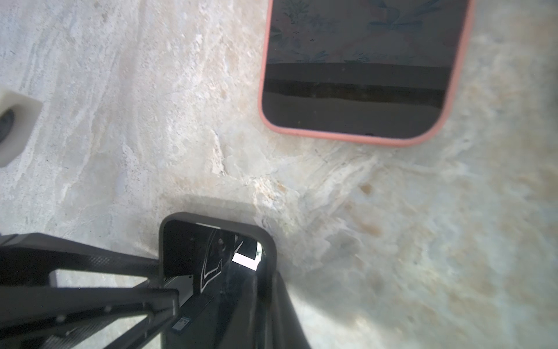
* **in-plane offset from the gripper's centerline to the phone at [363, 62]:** right by 4 centimetres; up by 9 centimetres
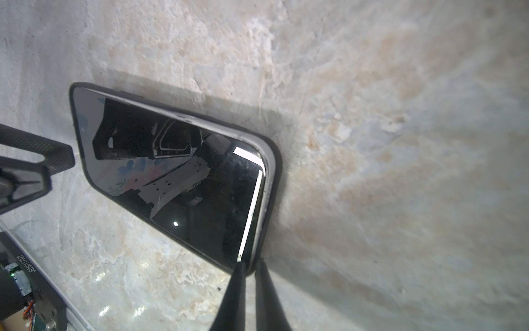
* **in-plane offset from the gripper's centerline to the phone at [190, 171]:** left by 3 centimetres; up by 4 centimetres
